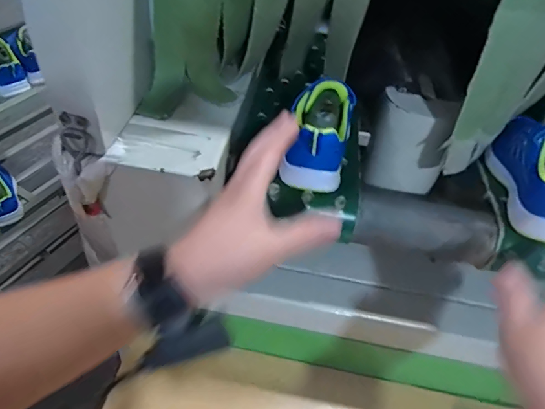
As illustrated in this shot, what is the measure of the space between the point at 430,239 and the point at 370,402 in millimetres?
244

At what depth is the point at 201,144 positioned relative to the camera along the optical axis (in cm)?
39.9

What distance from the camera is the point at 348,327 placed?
19.43 inches

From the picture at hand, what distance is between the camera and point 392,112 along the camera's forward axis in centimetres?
50.0

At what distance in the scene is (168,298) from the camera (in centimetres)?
30.3

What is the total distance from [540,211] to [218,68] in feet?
1.144

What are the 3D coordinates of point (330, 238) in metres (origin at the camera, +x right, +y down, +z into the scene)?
(0.045, 0.026, 0.329)

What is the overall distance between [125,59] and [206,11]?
0.093m

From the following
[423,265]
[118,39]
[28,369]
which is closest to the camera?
[28,369]

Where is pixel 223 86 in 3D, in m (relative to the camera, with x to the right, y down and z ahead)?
(-0.056, -0.135, 0.477)

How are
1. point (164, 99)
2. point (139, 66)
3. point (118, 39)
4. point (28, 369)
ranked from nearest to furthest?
point (28, 369), point (118, 39), point (139, 66), point (164, 99)

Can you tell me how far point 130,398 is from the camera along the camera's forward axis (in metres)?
0.486

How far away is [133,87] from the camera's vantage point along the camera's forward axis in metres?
0.405

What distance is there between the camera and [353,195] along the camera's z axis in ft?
1.464

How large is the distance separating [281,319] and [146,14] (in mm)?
355

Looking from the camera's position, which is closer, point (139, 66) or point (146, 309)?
point (146, 309)

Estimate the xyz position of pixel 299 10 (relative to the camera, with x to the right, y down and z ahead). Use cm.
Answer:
(2.8, -20.4, 44.4)

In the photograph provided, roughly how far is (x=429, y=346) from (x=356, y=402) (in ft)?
0.413

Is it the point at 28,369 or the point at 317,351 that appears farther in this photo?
the point at 317,351

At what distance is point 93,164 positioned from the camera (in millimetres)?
369

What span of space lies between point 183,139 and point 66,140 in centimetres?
10.4

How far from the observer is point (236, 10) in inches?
16.28

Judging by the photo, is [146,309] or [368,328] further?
[368,328]
